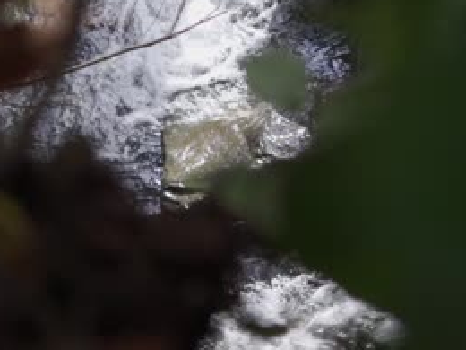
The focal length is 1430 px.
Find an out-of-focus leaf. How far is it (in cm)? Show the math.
Pixel: (278, 79)
Endpoints: (253, 58), (305, 101)
Span in the image = √((305 − 253)² + (101 − 58)²) = 67 px
Physical span ≈ 5.8 cm
Depth = focal length × physical span ÷ span in the image = 1430 × 5.8 ÷ 67 = 123.8 cm
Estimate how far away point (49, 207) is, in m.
1.134
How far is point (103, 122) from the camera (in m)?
3.485
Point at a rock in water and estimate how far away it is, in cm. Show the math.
Pixel: (226, 148)
Endpoints: (163, 166), (305, 128)
Span in the image = √((305 − 163)² + (166 − 128)²) = 147 px
Physical span ≈ 33.6 cm
Depth = focal length × physical span ÷ span in the image = 1430 × 33.6 ÷ 147 = 326.9 cm
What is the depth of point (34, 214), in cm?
113.3
